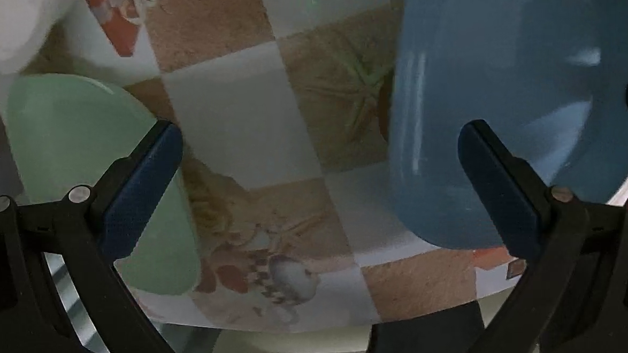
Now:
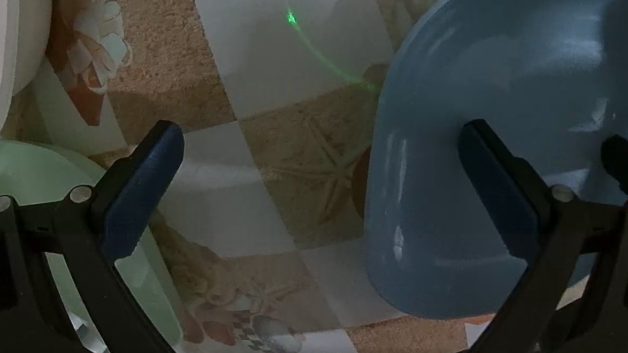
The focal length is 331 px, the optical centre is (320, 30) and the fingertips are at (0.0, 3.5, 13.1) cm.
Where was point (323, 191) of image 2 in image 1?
[351, 110]
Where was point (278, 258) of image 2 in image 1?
[302, 186]
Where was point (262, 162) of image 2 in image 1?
[296, 81]
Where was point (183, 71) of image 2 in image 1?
out of view
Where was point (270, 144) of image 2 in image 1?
[305, 62]
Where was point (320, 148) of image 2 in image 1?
[350, 66]
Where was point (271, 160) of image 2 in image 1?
[304, 79]
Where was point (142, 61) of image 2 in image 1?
out of view
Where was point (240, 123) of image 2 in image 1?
[278, 42]
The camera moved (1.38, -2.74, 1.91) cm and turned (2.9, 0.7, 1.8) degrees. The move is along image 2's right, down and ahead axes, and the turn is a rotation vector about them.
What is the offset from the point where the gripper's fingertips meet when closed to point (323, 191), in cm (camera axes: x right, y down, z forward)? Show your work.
In image 1: (351, 110)
Lens distortion: too large to triangulate
Depth ≈ 14.4 cm
Right of the camera ≈ 0.1 cm
Down from the camera ≈ 7.7 cm
From the fingertips = (right, down, depth) - fingertips = (0.1, 7.7, 14.4) - (0.0, 3.5, 13.1) = (0.1, 4.2, 1.3) cm
Would the fingertips close on that exact spot? no
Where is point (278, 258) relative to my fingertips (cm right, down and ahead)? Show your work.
In image 1: (302, 186)
Lens distortion: too large to triangulate
Depth ≈ 14.8 cm
Right of the camera ≈ -2.3 cm
Down from the camera ≈ 12.5 cm
From the fingertips = (right, down, depth) - fingertips = (-2.3, 12.5, 14.8) - (0.0, 3.5, 13.1) = (-2.3, 9.0, 1.7) cm
Would the fingertips close on that exact spot? no
